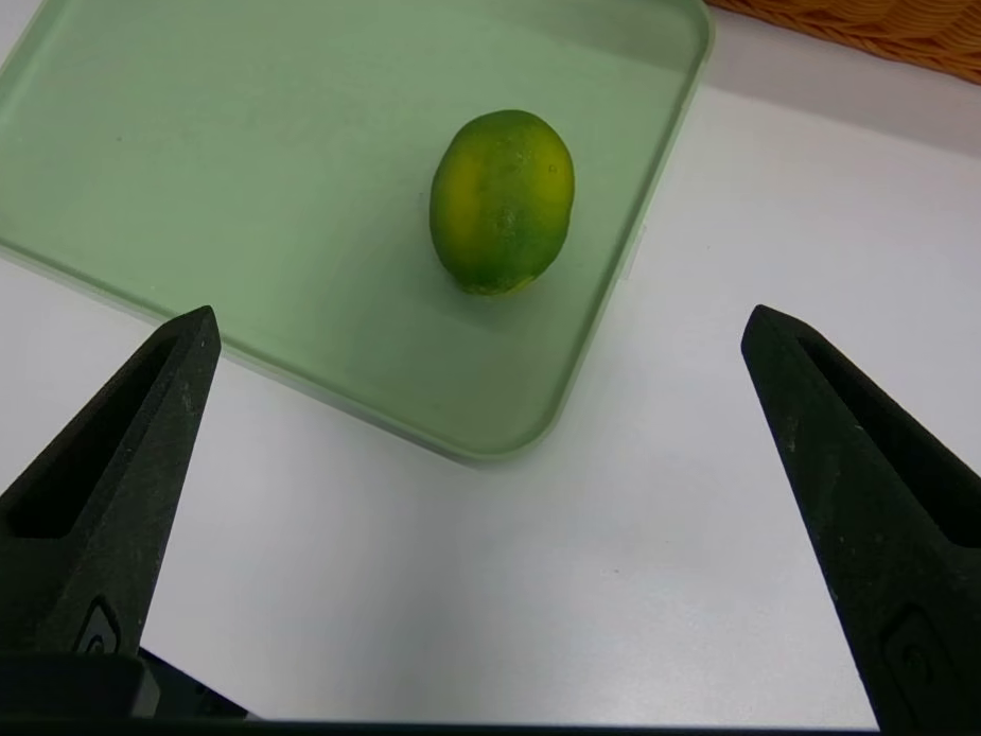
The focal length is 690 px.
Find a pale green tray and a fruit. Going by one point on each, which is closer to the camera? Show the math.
Pale green tray: pixel (223, 111), depth ≈ 39.1 cm
Fruit: pixel (501, 204), depth ≈ 28.4 cm
Compare the depths: 28.4 < 39.1
Closer to the camera: fruit
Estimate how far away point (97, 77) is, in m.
0.411
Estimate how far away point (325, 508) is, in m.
0.326
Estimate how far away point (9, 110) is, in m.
0.415
